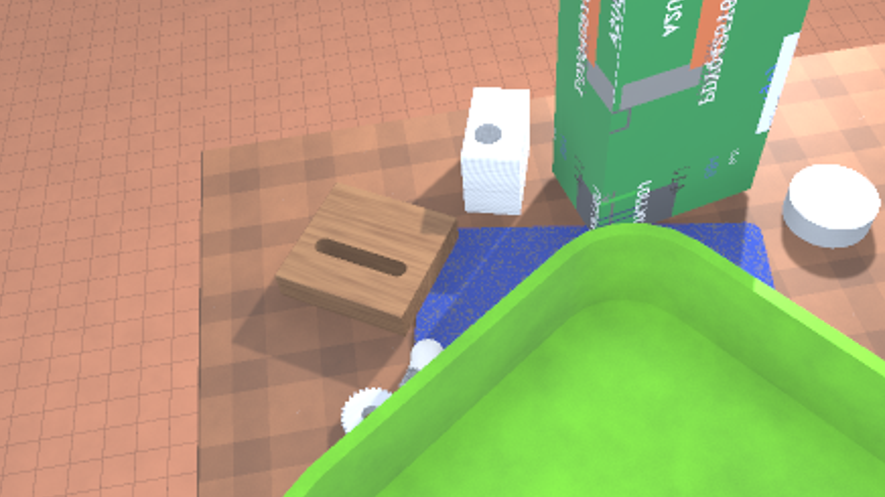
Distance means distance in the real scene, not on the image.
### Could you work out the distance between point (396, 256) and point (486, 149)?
about 8.7cm

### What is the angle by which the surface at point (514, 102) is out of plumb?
about 90°

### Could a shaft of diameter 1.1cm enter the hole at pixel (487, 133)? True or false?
true

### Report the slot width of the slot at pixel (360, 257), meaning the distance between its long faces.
about 1.2cm

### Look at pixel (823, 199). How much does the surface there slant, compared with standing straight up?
about 90°

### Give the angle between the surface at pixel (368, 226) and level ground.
about 0°

